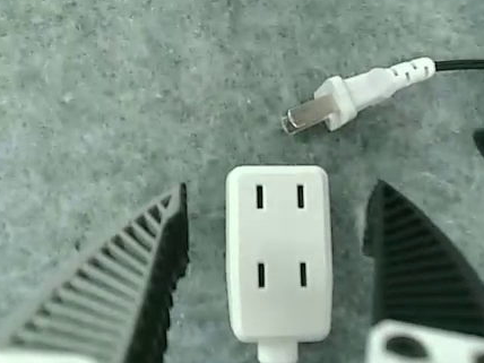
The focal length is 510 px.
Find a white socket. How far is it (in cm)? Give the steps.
Pixel: (278, 250)
Edge pixels: (225, 266), (331, 266)
Span in pixels = 331 - 225 = 106 px
True span ≈ 3.0 cm
Distance from the camera = focal length * true span / span in pixels = 510 * 3.0 / 106 = 14.4 cm
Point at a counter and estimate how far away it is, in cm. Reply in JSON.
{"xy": [50, 8], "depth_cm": 17.8}
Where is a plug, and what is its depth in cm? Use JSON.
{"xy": [355, 93], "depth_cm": 16.3}
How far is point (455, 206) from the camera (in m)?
0.175
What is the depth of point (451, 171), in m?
0.178
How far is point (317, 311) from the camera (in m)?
0.144
